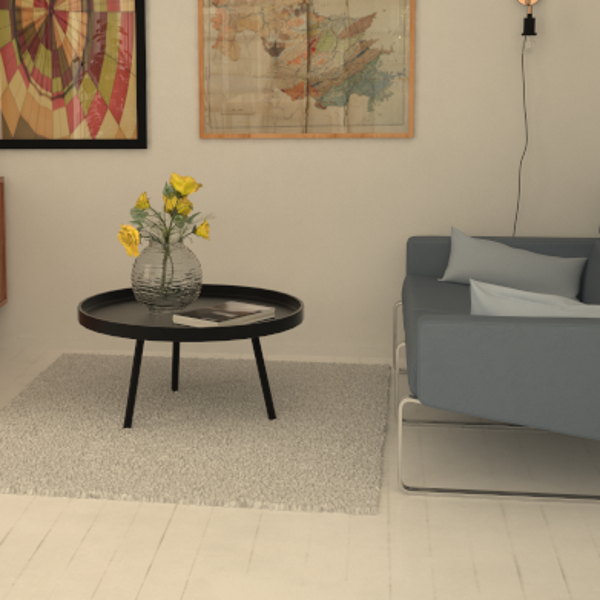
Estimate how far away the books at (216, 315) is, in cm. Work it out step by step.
Edge pixels: (173, 313), (275, 313)
Physical size ≈ 33.5 cm
Apparent size = 275 − 173 = 102 px
Focal length ≈ 1360 px
Distance from the camera = focal length × physical size / apparent size = 1360 × 33.5 / 102 = 446.7 cm
